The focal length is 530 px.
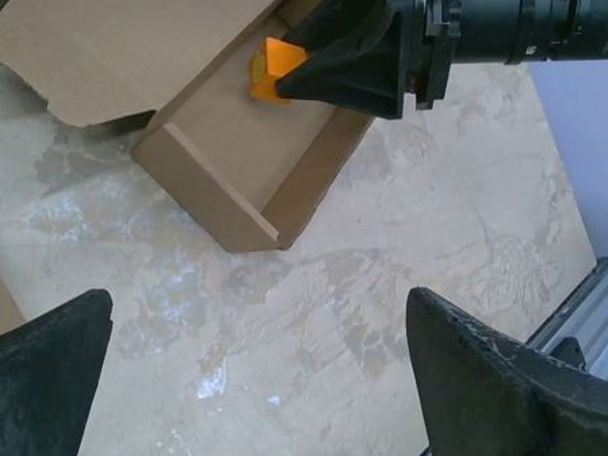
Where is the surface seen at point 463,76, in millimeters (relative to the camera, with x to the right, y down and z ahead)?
(172, -163, 567)

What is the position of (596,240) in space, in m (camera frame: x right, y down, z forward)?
(0.402, 0.016, 0.733)

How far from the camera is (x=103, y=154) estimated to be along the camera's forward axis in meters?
0.301

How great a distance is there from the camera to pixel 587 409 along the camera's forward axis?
2.71 inches

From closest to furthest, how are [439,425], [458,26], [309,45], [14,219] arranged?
[439,425], [458,26], [14,219], [309,45]

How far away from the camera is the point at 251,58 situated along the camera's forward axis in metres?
0.370

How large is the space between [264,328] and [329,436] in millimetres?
92

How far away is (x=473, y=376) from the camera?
10.0cm

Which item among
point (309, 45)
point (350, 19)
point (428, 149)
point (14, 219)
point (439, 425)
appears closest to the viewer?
point (439, 425)

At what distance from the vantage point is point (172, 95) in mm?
281

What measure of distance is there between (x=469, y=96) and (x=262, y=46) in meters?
0.307

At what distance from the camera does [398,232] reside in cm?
45.5

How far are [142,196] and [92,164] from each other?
0.112ft

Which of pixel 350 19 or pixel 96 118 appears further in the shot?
pixel 350 19

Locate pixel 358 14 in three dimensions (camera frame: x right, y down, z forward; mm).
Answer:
(32, -127, 308)

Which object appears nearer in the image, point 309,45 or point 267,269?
point 309,45

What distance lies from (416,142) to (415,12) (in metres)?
0.260

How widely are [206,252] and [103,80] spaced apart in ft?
0.401

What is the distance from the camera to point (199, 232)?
1.091ft

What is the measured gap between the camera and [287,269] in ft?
1.220

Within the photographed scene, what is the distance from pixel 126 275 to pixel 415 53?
0.648ft

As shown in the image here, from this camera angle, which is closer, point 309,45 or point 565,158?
point 309,45

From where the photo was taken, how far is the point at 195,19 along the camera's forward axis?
0.303 metres
